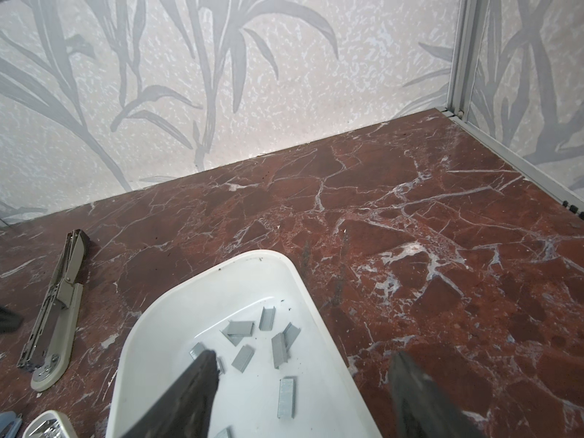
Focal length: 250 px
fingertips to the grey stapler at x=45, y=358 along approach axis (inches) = 5.1
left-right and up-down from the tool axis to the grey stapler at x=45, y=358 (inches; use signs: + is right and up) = -11.6, -6.9
